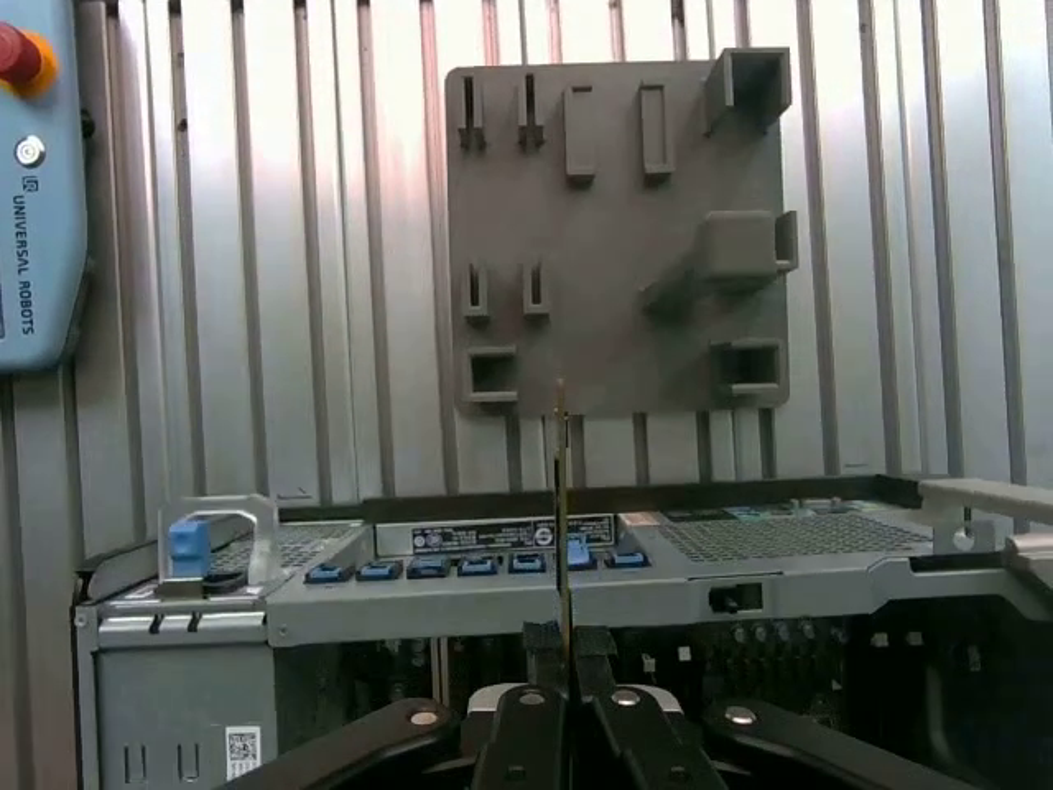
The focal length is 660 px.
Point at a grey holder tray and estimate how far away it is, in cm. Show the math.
Location: (622, 239)
Edge pixels: (616, 65), (628, 414)
Size in the image = sqrt((628 - 616)^2 + (414 - 65)^2) = 349 px
Real size: about 21.5 cm
Depth = focal length * real size / size in the image = 660 * 21.5 / 349 = 40.7 cm
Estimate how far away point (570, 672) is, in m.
0.14
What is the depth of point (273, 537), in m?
0.27
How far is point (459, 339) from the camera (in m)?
0.40
